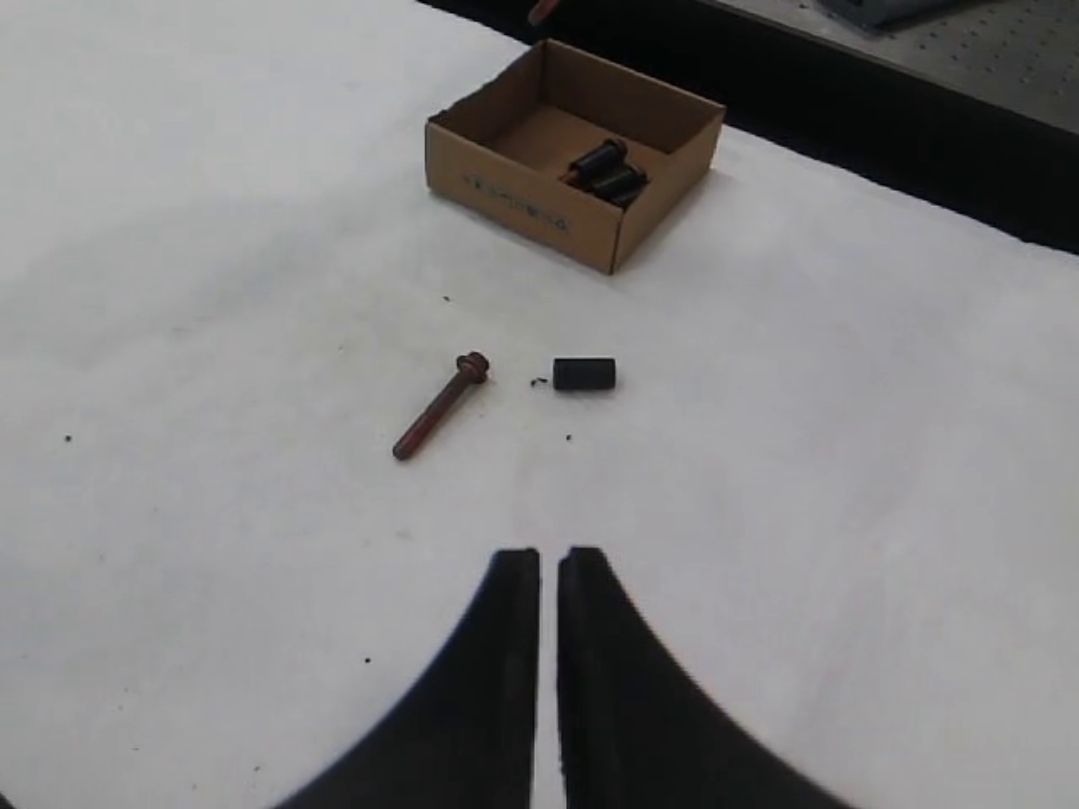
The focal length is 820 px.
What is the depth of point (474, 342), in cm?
49.2
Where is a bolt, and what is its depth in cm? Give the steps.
Location: (444, 407)
Edges: (393, 449), (484, 356)
Apparent size = √((484 - 393)² + (449 - 356)²) = 130 px
Real size ≈ 7.4 cm
Depth = focal length · real size / apparent size = 820 · 7.4 / 130 = 46.7 cm
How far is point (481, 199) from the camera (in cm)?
55.8
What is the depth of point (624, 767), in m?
0.064
